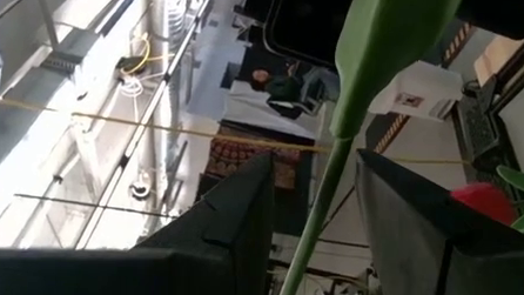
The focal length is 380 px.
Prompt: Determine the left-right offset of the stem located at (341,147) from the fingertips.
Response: Right: 0.4 cm

